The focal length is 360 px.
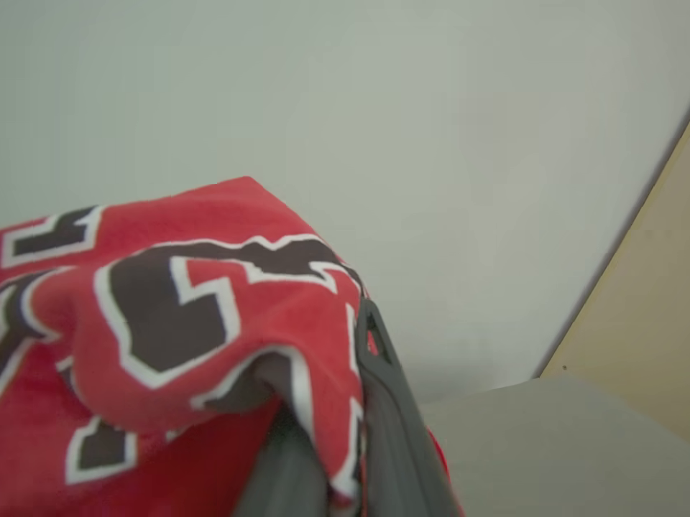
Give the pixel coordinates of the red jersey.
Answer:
(131,337)

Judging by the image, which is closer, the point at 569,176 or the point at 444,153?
the point at 444,153

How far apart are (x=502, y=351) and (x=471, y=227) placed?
0.51 metres

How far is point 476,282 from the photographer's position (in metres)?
0.77

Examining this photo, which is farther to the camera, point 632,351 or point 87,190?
point 632,351

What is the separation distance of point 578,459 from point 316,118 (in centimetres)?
56.5

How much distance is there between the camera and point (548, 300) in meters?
0.99

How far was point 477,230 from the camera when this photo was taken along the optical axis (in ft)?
2.24

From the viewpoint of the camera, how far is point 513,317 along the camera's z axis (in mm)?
926

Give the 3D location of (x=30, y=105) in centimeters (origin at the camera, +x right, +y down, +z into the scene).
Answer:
(-27.5, -13.4, 30.2)

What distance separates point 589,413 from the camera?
22.82 inches

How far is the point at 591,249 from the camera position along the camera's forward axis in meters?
0.99

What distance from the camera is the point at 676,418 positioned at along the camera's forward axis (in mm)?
777

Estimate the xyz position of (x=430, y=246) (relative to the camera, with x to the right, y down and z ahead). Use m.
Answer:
(0.155, -0.021, 0.637)

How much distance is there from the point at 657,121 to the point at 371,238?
0.73 m

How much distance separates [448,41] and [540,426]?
0.56 m

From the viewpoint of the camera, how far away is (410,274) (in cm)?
64.3

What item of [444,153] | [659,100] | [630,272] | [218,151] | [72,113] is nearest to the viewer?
[72,113]
